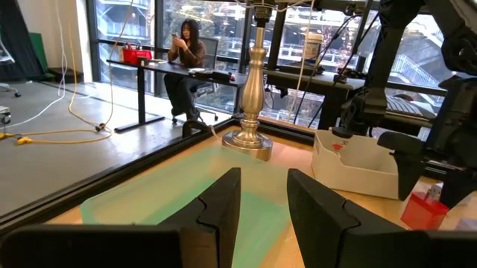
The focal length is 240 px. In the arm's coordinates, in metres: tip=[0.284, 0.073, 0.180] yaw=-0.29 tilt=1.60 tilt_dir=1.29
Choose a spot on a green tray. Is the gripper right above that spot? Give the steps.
Green tray: at (146, 199)
Going straight down, the gripper lands: below the image
Offset right in the image: about -0.129 m
Offset up in the image: about 0.219 m
Image right, in the arm's axes = (cos(yaw), sin(yaw)) = (cos(-0.29), sin(-0.29)) = (0.958, -0.286)
Image up, in the arm's axes = (-sin(yaw), cos(yaw)) = (0.286, 0.958)
Move = offset right * image right + offset up * image up = -0.129 * (0.958, -0.286) + 0.219 * (0.286, 0.958) = (-0.061, 0.247) m
Target = tip + move = (0.284, 0.073) + (-0.061, 0.247) = (0.223, 0.320) m
Length of the move = sqrt((-0.061)^2 + 0.247^2) = 0.254 m
Lined up (within 0.02 m)? 0.254 >= 0.02, so no
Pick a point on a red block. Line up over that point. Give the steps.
Red block: at (425, 213)
Going straight down, the gripper lands: below the image
Offset right in the image: about 0.305 m
Offset up in the image: about 0.223 m
Image right, in the arm's axes = (cos(yaw), sin(yaw)) = (cos(-0.29), sin(-0.29)) = (0.958, -0.286)
Image up, in the arm's axes = (-sin(yaw), cos(yaw)) = (0.286, 0.958)
Move = offset right * image right + offset up * image up = 0.305 * (0.958, -0.286) + 0.223 * (0.286, 0.958) = (0.356, 0.126) m
Target = tip + move = (0.284, 0.073) + (0.356, 0.126) = (0.640, 0.199) m
Length of the move = sqrt(0.356^2 + 0.126^2) = 0.378 m
Lined up before the move (within 0.02 m)? 0.378 >= 0.02, so no
